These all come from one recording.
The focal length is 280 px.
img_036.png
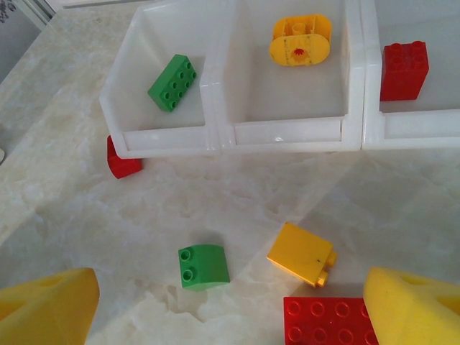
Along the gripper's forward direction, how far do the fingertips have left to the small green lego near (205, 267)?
10.4 centimetres.
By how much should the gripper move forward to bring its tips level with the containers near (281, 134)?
16.6 centimetres.
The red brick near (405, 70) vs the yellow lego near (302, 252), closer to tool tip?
The yellow lego.
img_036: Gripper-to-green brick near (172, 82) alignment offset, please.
6.6 centimetres to the left, 2.7 centimetres up.
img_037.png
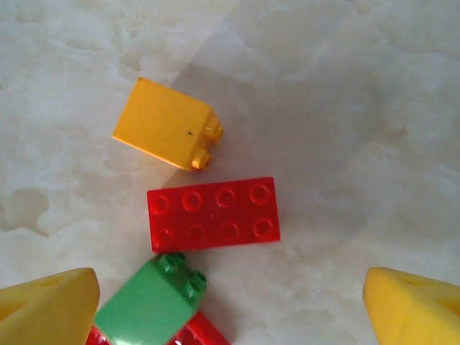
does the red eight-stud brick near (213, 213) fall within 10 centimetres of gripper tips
Yes.
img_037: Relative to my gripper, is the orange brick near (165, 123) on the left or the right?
Left.
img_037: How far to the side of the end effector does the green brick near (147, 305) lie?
3.7 centimetres to the left.
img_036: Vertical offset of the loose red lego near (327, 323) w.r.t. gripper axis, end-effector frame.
9.9 centimetres down.
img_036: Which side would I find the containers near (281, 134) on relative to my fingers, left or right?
Right.
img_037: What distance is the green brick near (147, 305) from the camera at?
12.5 centimetres.
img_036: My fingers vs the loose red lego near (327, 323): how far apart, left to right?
6.5 centimetres to the right.
